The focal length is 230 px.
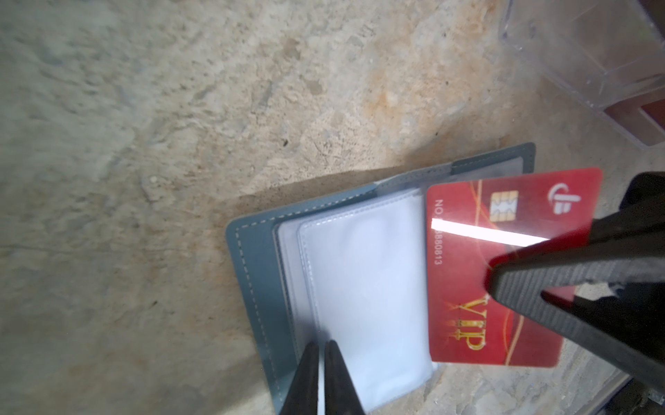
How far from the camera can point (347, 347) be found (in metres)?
0.099

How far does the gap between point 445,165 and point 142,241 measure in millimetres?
124

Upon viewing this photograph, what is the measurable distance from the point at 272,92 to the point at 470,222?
8.8cm

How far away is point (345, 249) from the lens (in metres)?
0.091

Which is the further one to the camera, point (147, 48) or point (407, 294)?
point (407, 294)

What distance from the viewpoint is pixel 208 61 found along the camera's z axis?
72 millimetres

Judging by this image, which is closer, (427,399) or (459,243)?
(459,243)

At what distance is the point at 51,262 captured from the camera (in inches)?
2.59

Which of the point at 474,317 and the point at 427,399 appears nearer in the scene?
the point at 474,317

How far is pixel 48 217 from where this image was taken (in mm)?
64

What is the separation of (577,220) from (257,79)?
12.3 cm

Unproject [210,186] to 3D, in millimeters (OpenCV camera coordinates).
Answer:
(-37, -11, 77)

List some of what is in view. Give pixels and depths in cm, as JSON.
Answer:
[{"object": "single red credit card", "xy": [464, 287], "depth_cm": 10.0}]

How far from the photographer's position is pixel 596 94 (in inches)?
5.92

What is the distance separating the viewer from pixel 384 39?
0.300 feet

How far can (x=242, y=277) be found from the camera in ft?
0.276

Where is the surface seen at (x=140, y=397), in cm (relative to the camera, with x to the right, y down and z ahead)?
(-6.3, 5.7, 8.0)

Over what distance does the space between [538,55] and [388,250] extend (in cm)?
13.3
